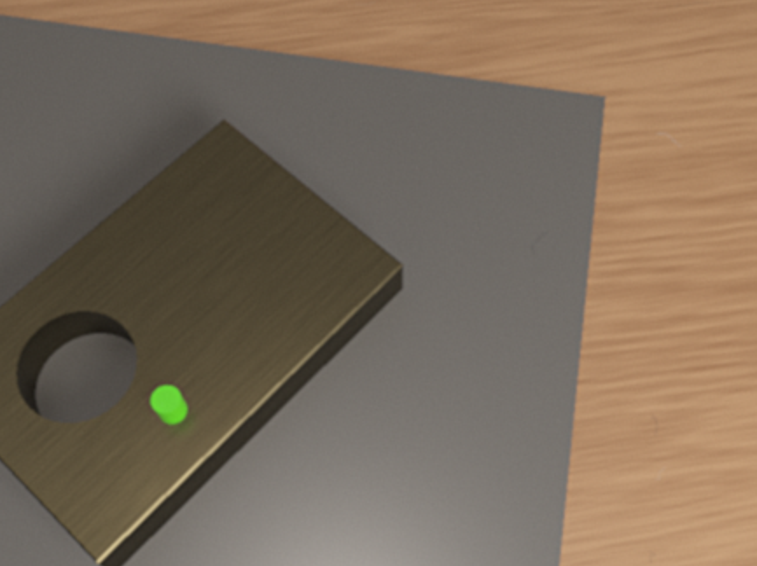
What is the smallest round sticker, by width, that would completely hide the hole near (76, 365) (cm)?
3.3
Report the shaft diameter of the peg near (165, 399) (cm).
0.8
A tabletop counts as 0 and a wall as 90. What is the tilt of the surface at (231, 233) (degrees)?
0
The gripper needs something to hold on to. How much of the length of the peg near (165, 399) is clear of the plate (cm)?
0.9
